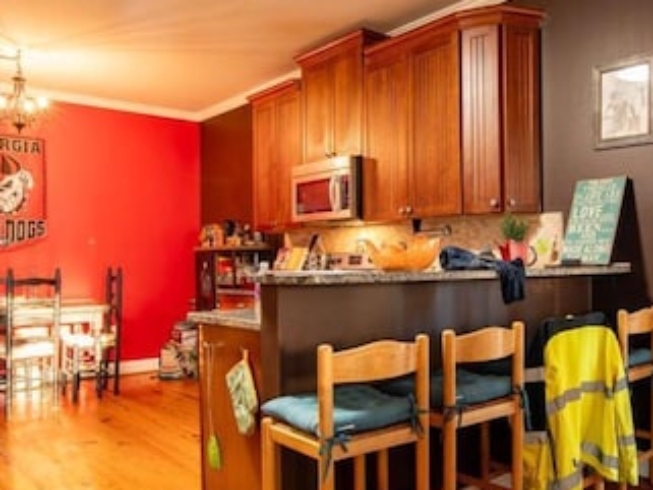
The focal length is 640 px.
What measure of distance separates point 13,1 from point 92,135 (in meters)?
2.53

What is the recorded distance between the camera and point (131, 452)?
396cm

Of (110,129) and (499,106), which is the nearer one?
(499,106)

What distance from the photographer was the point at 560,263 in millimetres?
3285

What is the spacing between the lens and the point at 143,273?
7.11 metres

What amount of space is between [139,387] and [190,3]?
11.3 feet

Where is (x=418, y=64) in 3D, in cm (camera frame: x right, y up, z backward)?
(60, 116, -412)

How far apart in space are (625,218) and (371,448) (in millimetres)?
2008

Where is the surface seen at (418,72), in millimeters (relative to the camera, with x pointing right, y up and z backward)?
(604, 1112, -4123)

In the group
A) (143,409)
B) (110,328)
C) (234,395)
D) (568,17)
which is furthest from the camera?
(110,328)

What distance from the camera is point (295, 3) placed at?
168 inches

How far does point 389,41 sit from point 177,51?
6.18ft

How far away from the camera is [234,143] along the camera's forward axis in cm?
685

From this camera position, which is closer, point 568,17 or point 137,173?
point 568,17

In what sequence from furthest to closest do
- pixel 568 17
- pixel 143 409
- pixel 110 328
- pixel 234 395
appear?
pixel 110 328 > pixel 143 409 > pixel 568 17 > pixel 234 395

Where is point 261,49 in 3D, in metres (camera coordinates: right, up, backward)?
(-0.47, 1.53, -5.26)

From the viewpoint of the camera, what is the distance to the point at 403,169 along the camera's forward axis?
13.9 ft

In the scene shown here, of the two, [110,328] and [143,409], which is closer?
[143,409]

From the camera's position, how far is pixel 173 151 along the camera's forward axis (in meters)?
7.39

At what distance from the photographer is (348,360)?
183 cm

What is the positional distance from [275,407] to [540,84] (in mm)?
2538

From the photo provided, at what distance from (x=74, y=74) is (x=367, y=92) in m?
2.90

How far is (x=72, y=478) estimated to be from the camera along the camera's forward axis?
353cm
